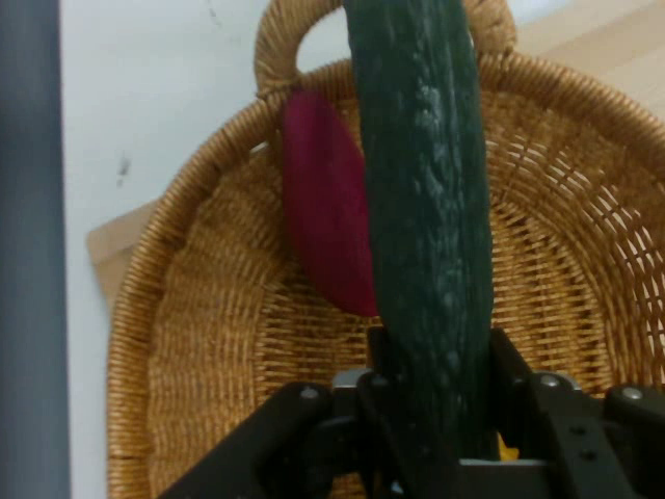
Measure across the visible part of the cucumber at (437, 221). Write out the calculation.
Real span ≈ 2.9 cm
Edges: (370, 228), (488, 216)
Apparent span = sqrt((488 - 370)^2 + (228 - 216)^2) = 119 px
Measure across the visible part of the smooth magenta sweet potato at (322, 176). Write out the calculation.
Real span ≈ 9.2 cm
Edges: (315, 91), (334, 303)
Apparent span = sqrt((334 - 315)^2 + (303 - 91)^2) = 213 px
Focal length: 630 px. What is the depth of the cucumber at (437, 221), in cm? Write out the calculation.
Depth = focal length * real span / apparent span = 630 * 2.9 / 119 = 15.4 cm
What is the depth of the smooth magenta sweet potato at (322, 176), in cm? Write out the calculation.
Depth = focal length * real span / apparent span = 630 * 9.2 / 213 = 27.2 cm
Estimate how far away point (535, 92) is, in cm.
26.3
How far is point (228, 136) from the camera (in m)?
0.270
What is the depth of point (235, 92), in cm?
36.0
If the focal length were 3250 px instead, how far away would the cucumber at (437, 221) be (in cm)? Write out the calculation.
Depth = focal length * real span / apparent span = 3250 * 2.9 / 119 = 79.2 cm
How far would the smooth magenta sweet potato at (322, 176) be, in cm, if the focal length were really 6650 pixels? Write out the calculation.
Depth = focal length * real span / apparent span = 6650 * 9.2 / 213 = 287.2 cm
